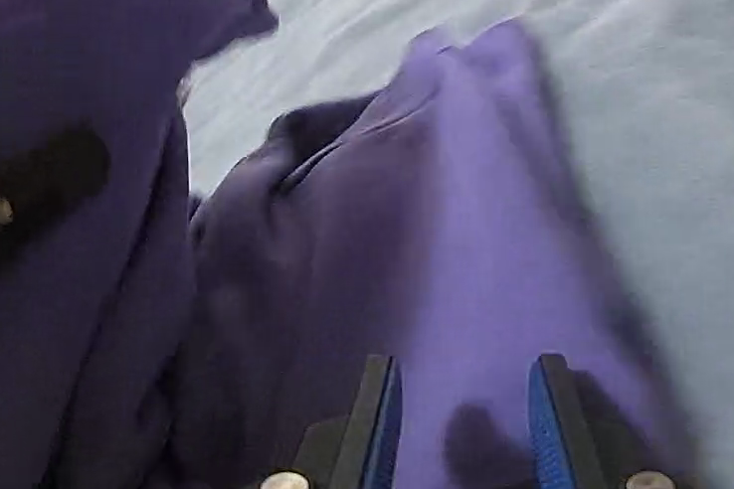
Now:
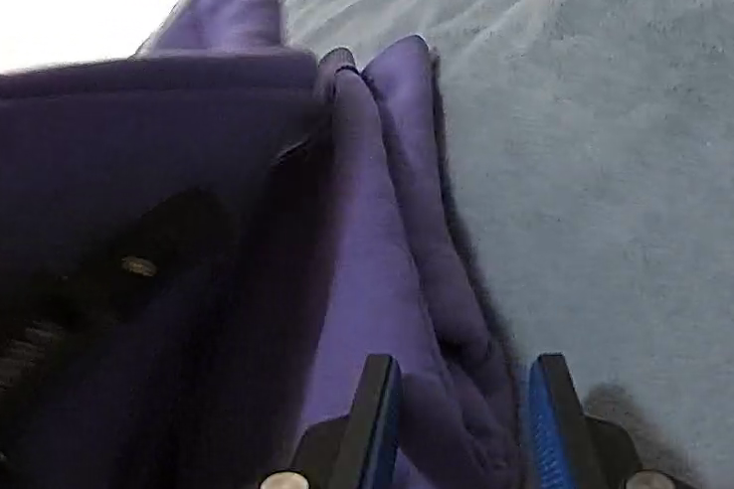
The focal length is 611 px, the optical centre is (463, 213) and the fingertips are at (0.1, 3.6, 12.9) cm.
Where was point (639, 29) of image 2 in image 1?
out of view
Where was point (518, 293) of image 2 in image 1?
[657, 280]
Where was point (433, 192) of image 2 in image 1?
[558, 174]
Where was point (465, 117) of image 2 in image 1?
[583, 105]
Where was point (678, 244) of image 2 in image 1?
out of view
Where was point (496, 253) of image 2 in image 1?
[630, 240]
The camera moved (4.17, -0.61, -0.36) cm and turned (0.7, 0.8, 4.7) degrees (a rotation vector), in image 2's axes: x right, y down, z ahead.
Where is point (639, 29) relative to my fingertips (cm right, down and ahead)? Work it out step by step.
In image 1: out of view, so can't triangulate
Depth ≈ 21.6 cm
Right of the camera ≈ 6.6 cm
Down from the camera ≈ -7.0 cm
From the fingertips = (right, down, depth) - fingertips = (6.6, -7.0, 21.6) - (0.1, 3.6, 12.9) = (6.5, -10.6, 8.7) cm
Between the fingers? no
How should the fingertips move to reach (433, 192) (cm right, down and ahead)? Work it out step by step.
In image 1: (558, 174)
Lens distortion: small
Corrected for the turn = (558, 174) rotated by (-0.7, -0.8, -4.7) degrees = (546, 174)
Disparity in x = 546 - 433 = 113 px
Pixels from centre = 546 - 463 = 83 px
Depth = (focal length · move right - pixels from centre · move ahead) / disparity = (611 · 4.17 - 83 · (-0.36)) / 113 = (2547.87 - (-29.88)) / 113 = 2577.75 / 113 = 22.8 cm
Right of the camera = (x - centre x) · depth / focal length = (433 - 463) · 22.8 / 611 = -1.1 cm
Down from the camera = (y - centre y) · depth / focal length = (192 - 213) · 22.8 / 611 = -0.8 cm
From the fingertips = (right, down, depth) - fingertips = (-1.1, -0.8, 22.8) - (0.1, 3.6, 12.9) = (-1.2, -4.4, 9.9) cm
Between the fingers? no
